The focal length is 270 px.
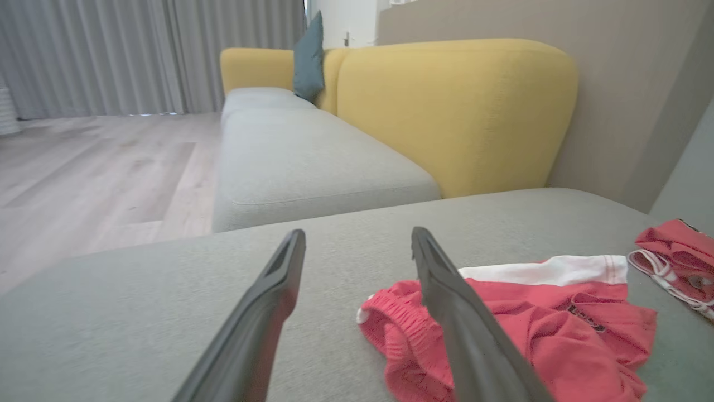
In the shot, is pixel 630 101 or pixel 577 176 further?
pixel 577 176

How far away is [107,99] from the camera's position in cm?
280.7

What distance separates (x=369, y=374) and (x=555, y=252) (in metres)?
0.31

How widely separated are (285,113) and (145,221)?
2.507 ft

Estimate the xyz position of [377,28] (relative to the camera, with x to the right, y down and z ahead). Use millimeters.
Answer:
(123, -1139, 1657)

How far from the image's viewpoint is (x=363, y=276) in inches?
12.34

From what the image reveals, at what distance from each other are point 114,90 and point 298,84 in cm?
245.2

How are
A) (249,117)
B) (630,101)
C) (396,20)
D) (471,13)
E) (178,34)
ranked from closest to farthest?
(630,101) < (471,13) < (249,117) < (396,20) < (178,34)

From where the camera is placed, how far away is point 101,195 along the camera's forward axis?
1.26 m

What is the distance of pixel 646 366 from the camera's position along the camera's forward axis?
233 millimetres

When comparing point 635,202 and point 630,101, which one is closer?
point 630,101

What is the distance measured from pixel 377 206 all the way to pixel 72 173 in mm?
1871

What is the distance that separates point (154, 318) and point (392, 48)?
3.716 feet

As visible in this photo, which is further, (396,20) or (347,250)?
(396,20)

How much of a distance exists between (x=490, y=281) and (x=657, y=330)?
0.595 ft

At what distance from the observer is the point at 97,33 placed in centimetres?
254.5

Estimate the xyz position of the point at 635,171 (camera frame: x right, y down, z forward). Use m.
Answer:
(0.673, -0.101, 0.631)

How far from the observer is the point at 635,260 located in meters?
0.35

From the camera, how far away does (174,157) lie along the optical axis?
5.794ft

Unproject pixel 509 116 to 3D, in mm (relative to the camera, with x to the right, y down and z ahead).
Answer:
(355, -226, 628)

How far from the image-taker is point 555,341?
0.18 meters

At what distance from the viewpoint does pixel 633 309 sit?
23.1cm

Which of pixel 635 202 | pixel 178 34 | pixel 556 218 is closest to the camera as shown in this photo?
pixel 556 218
